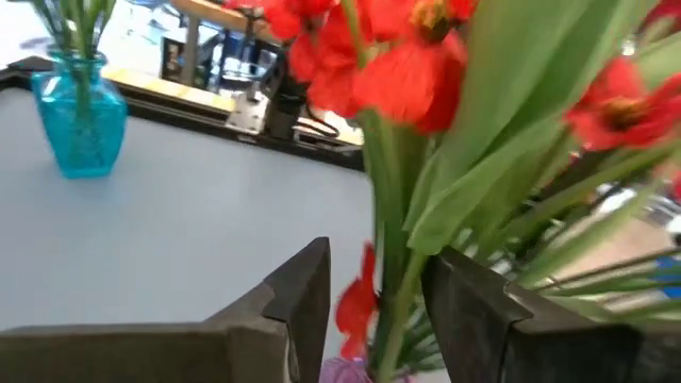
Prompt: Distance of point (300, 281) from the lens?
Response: about 75 mm

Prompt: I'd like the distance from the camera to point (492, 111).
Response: about 69 mm

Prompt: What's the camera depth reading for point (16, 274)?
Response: about 260 mm

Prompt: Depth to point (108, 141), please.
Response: about 362 mm

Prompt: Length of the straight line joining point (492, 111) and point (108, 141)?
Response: about 407 mm

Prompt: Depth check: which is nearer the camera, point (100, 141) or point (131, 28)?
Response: point (100, 141)

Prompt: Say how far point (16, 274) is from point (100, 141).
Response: about 150 mm

